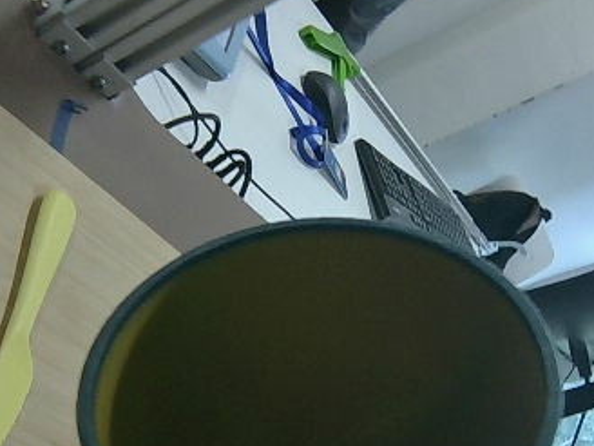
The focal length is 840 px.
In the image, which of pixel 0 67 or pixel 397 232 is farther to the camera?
pixel 0 67

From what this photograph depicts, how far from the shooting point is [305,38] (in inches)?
51.36

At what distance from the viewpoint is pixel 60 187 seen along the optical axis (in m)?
0.479

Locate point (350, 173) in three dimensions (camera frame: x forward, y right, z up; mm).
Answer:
(1259, 80, 73)

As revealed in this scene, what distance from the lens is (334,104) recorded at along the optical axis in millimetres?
1241

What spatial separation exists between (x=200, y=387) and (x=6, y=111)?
361mm

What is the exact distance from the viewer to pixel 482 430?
0.529 feet

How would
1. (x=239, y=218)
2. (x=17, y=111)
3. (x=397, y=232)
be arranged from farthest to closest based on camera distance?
1. (x=239, y=218)
2. (x=17, y=111)
3. (x=397, y=232)

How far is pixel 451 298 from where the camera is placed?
0.157 meters

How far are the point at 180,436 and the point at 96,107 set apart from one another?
423 millimetres

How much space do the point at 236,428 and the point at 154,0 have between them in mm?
387

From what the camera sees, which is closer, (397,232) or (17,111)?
(397,232)

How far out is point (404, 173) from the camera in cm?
146.8

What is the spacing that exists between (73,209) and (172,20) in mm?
135

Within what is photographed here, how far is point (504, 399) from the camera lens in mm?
154

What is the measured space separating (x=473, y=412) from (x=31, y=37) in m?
0.444

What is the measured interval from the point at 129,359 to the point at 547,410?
7.4 cm

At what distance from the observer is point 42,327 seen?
1.385 feet

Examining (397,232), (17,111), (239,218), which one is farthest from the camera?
(239,218)

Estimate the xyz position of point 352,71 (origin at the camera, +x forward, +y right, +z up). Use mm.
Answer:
(1414, 92, 247)

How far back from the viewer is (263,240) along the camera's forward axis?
15.9 cm

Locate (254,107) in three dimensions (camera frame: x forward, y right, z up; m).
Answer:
(1.039, -0.050, 0.137)
